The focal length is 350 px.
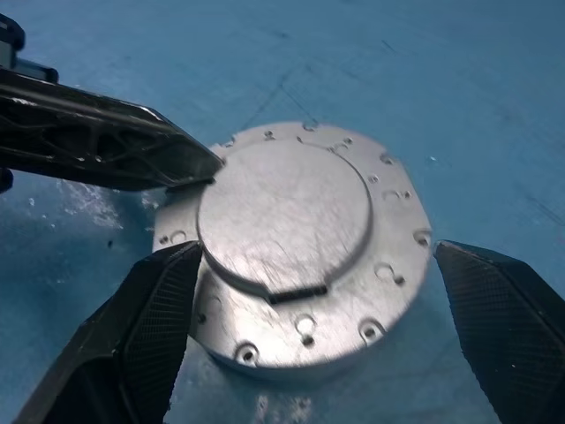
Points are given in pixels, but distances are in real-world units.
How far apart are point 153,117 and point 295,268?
2.52 inches

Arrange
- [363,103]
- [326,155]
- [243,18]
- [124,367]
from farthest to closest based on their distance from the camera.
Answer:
[243,18] > [363,103] > [326,155] > [124,367]

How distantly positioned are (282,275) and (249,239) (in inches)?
0.59

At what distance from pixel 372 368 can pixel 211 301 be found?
0.215ft

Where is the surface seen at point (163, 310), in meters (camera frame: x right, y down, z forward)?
(-0.024, 0.020, 0.073)

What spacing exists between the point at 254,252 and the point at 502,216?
0.397 feet

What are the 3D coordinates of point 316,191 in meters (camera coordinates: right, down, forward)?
(0.012, -0.007, 0.110)

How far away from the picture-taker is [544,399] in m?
0.06

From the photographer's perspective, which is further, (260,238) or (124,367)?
(260,238)

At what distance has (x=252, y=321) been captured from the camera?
0.10m

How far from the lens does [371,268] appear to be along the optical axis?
9.8 centimetres

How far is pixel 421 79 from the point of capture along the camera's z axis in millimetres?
206

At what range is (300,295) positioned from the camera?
9.5 cm

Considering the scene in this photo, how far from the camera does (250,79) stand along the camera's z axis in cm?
21.2

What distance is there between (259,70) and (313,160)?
0.12 meters

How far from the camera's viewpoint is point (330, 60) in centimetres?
21.9

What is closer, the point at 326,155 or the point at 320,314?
the point at 320,314

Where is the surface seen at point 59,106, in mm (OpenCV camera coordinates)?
(-60, -29, 93)

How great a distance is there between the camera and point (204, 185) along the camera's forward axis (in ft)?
0.41

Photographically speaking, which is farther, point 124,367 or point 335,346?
point 335,346

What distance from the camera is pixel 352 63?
0.22m

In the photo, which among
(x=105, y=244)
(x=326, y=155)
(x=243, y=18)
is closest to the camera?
(x=326, y=155)
